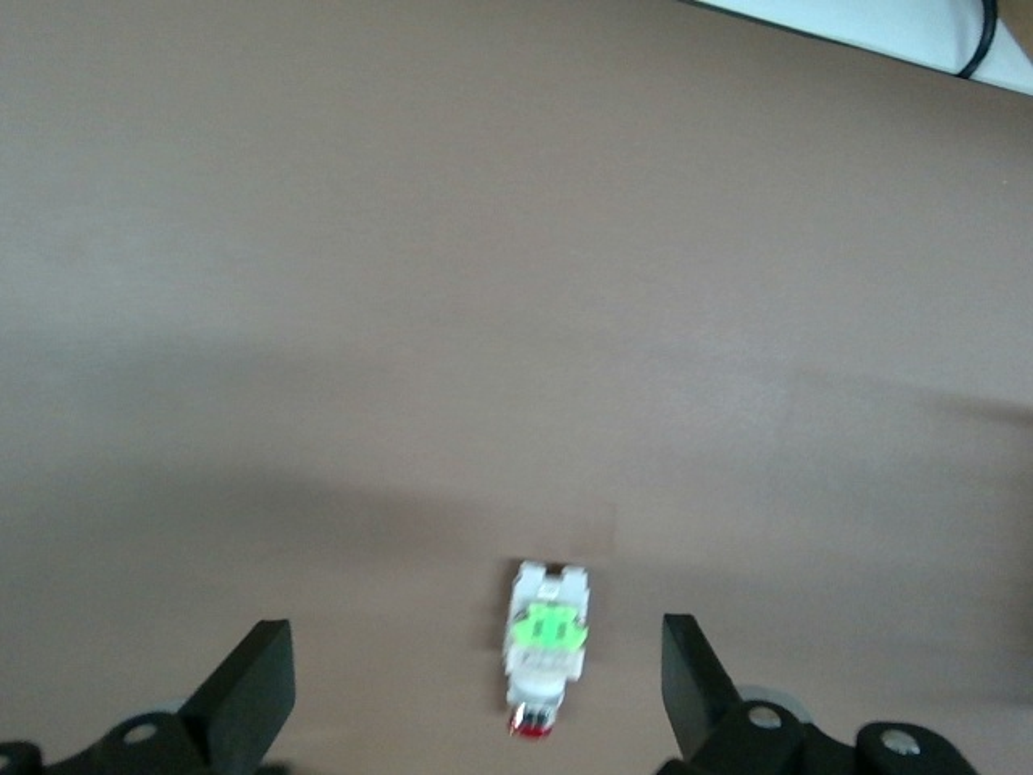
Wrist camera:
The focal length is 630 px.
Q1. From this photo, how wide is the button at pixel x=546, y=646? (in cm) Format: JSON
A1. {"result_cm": 4.0}

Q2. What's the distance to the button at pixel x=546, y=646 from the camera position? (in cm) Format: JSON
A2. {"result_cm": 30.7}

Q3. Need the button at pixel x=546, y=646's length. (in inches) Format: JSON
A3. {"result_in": 3.2}

